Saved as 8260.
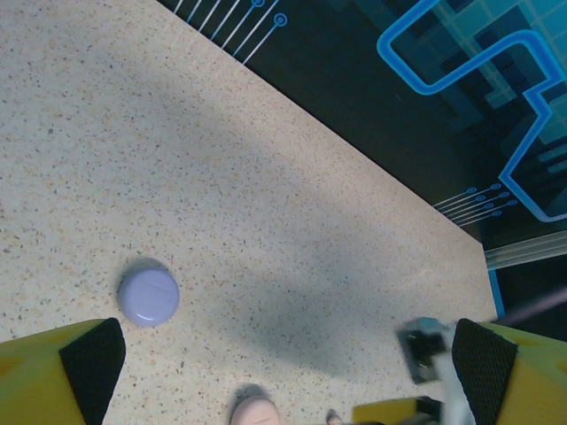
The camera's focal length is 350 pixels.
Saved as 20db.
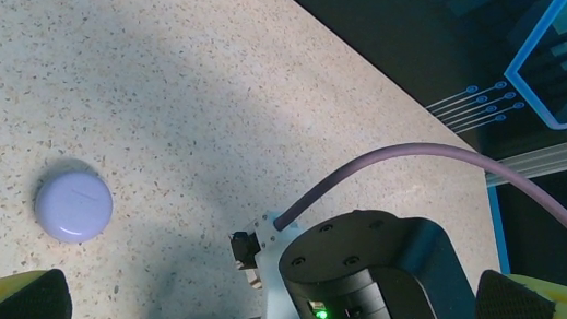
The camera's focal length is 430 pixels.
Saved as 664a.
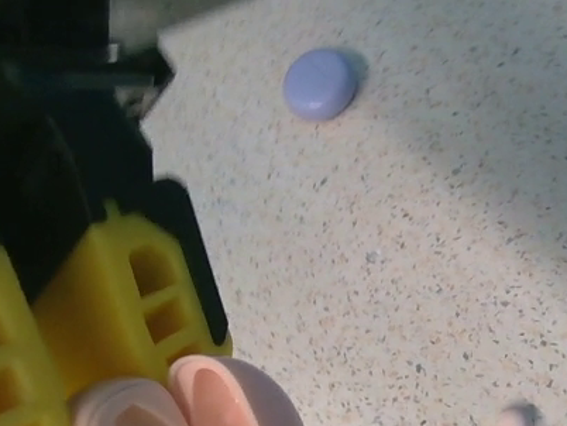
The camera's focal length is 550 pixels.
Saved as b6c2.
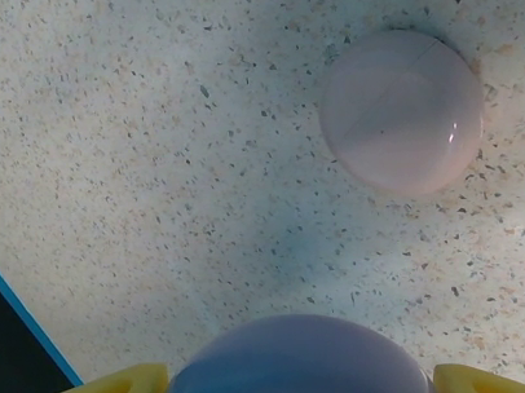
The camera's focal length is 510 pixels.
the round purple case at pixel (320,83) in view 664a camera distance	351 millimetres
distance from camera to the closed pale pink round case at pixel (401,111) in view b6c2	138 millimetres
